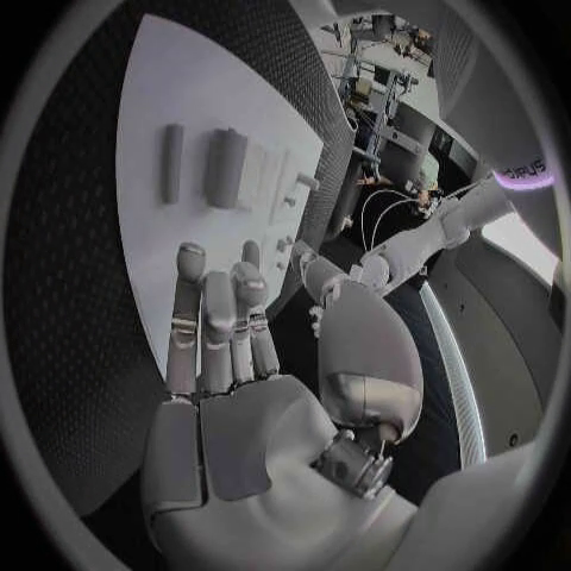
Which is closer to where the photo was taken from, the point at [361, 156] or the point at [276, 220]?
point at [276, 220]
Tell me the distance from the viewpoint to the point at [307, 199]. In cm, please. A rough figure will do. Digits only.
39
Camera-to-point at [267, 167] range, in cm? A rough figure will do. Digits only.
20
